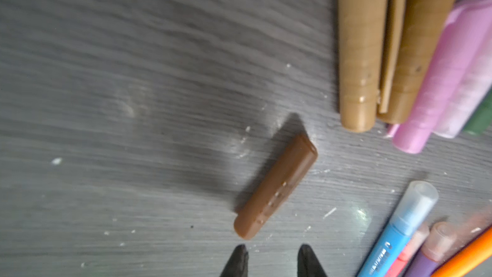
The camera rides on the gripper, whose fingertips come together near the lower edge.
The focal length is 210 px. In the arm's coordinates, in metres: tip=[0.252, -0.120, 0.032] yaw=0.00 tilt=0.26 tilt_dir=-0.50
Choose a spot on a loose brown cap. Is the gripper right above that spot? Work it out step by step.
Loose brown cap: pixel (274, 189)
Going straight down, the gripper lands at: (262, 229)
Error right in the image ≈ 0.006 m
Error up in the image ≈ 0.025 m
Image right, in the arm's axes = (cos(yaw), sin(yaw)) = (cos(0.00), sin(0.00)) = (1.000, 0.000)
Image up, in the arm's axes = (-sin(yaw), cos(yaw)) = (0.000, 1.000)
Move = error right × image right + error up × image up = 0.006 × (1.000, 0.000) + 0.025 × (0.000, 1.000) = (0.006, 0.025) m
Goal = tip + move = (0.252, -0.120) + (0.006, 0.025) = (0.258, -0.095) m
Length of the move = √(0.006² + 0.025²) = 0.026 m
Lined up (within 0.02 m)? 0.026 ≥ 0.02, so no
